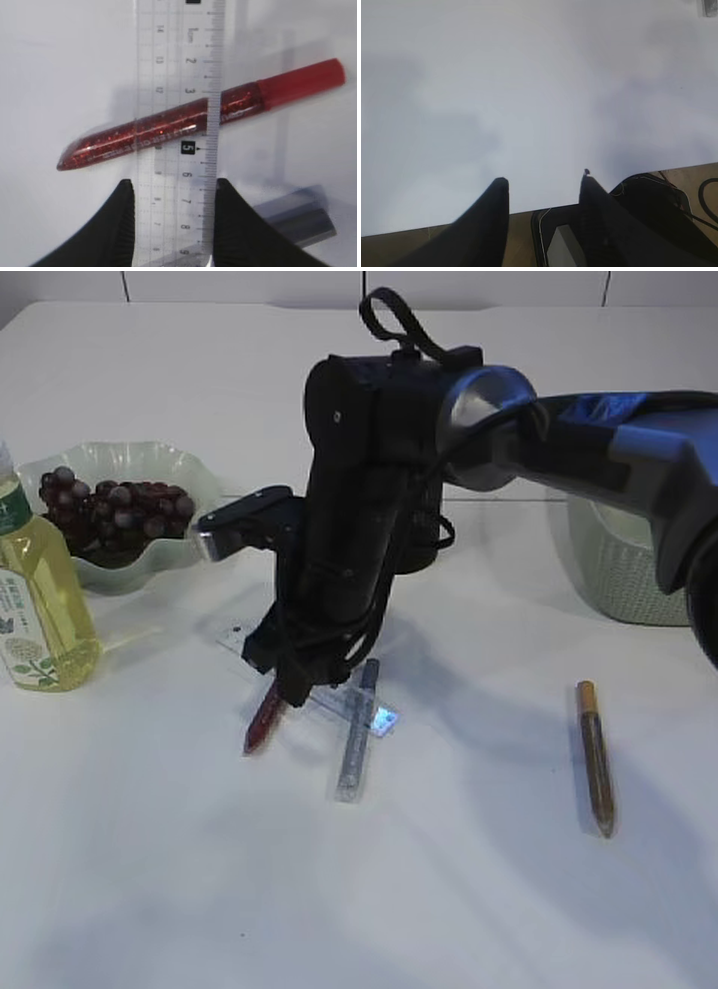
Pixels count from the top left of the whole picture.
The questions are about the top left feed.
**What distance separates the red glitter glue pen located at column 284, row 83 from the camera?
Options: 13 centimeters | 6 centimeters**
13 centimeters

**What distance separates the silver glue pen located at column 300, row 218 from the camera?
Options: 23 centimeters | 14 centimeters**
14 centimeters

**What distance separates the spot at pixel column 42, row 65 from the camera?
Options: 9 centimeters | 15 centimeters**
15 centimeters

**What distance separates the spot at pixel column 305, row 195 from the camera?
Options: 32 centimeters | 7 centimeters | 14 centimeters**
14 centimeters

